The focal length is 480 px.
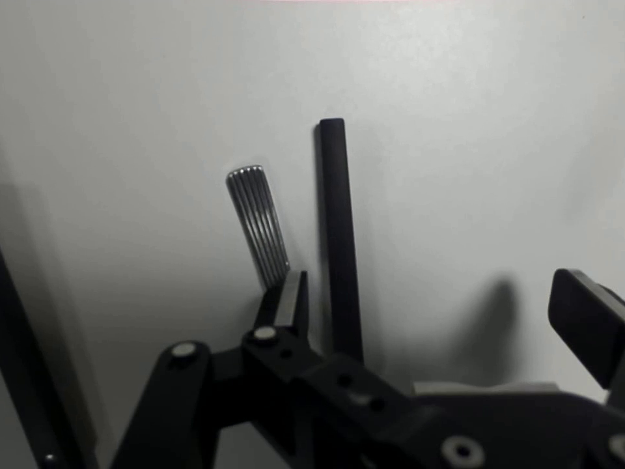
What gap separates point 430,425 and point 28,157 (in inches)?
6.43

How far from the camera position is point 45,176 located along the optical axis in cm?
17.5

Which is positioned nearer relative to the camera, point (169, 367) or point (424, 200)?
point (169, 367)

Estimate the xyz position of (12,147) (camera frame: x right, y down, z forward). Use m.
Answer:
(-0.103, -0.030, 0.173)

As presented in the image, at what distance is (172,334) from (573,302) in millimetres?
142

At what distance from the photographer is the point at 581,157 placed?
0.180 meters

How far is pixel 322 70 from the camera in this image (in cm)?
17.2

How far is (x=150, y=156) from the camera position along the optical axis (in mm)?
175

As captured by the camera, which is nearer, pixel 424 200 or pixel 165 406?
pixel 165 406

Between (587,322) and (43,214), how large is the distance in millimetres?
184

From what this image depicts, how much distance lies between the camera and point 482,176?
18.0cm

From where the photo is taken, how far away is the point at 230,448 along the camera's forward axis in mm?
193

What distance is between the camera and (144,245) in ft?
0.589

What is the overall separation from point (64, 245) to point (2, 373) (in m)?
0.049

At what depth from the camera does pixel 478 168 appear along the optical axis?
0.179 m

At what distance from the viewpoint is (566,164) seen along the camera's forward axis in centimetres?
18.0

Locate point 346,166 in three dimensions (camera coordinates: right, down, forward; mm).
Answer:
(12, -25, 173)

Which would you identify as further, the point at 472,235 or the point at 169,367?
the point at 472,235

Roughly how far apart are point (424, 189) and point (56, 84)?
0.441ft

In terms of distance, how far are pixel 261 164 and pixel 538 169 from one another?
10.6cm

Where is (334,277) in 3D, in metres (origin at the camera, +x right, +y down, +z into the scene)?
(0.009, 0.016, 0.178)
